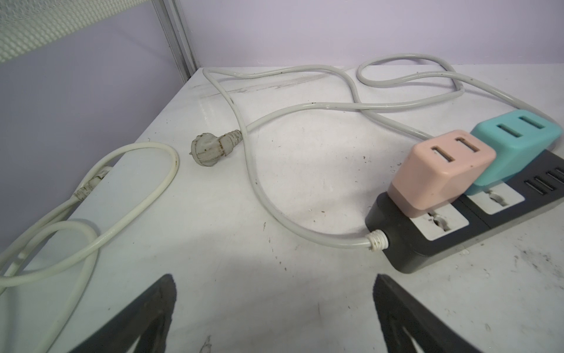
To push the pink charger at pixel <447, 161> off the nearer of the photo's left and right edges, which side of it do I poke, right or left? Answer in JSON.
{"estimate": "left"}

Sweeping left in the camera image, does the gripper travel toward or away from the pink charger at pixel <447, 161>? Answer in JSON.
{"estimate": "away from"}

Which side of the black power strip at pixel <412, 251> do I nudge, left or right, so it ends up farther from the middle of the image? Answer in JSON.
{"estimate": "left"}

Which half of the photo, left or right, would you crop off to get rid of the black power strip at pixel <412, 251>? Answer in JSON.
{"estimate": "right"}

